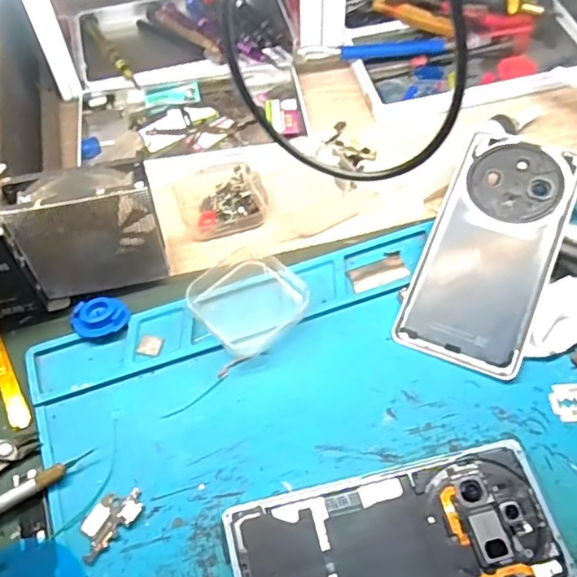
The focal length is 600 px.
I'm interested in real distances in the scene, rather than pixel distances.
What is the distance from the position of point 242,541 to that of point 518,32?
1.485ft

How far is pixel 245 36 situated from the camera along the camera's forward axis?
0.507 m

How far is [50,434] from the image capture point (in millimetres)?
337

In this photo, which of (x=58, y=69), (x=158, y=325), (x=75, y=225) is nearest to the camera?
(x=75, y=225)

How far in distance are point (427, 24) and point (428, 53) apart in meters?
0.024

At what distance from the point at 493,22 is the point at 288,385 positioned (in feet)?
1.180

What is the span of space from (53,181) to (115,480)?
169 mm

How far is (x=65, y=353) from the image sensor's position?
1.193 feet

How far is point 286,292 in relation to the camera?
38.3 centimetres

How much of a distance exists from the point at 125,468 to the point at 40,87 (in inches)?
13.13

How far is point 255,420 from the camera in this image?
0.343 metres

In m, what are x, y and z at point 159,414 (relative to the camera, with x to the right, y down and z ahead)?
(-0.076, 0.074, 0.343)

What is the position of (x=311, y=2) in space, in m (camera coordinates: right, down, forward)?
(0.017, -0.223, 0.484)

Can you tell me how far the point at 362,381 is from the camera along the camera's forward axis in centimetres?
35.3

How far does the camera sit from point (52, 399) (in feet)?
1.143

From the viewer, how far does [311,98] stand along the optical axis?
49.2 cm

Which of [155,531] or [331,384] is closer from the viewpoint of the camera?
[155,531]

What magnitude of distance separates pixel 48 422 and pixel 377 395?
0.193 meters

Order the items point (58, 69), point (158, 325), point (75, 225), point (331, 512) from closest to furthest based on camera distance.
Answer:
point (331, 512) → point (75, 225) → point (158, 325) → point (58, 69)

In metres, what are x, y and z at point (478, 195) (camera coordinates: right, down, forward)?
(0.123, -0.060, 0.400)

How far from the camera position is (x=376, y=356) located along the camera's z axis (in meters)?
0.361

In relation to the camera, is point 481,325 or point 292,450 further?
point 481,325

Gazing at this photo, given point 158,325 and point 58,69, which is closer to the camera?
point 158,325
